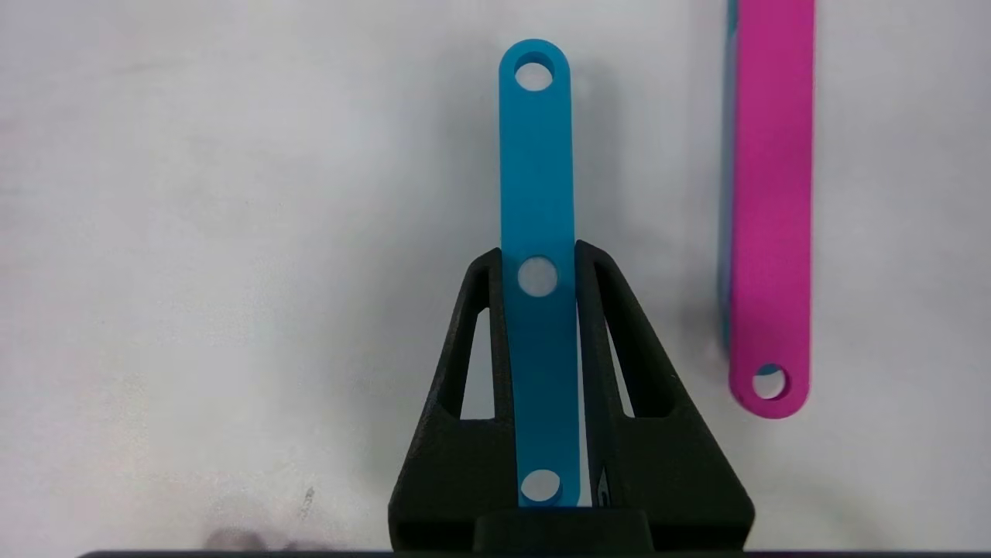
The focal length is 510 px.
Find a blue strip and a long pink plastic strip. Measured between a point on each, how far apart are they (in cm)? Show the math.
Blue strip: at (535, 111), depth: about 12.9 cm
Long pink plastic strip: at (776, 29), depth: about 14.0 cm
Difference across the image: about 7.4 cm
Depth difference = 14.0 - 12.9 = 1.1 cm
Straight-line distance = sqrt(difference across the image^2 + depth difference^2) = sqrt(7.4^2 + 1.1^2) = 7.5 cm
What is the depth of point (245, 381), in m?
0.144
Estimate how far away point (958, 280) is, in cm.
14.8
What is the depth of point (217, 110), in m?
0.153
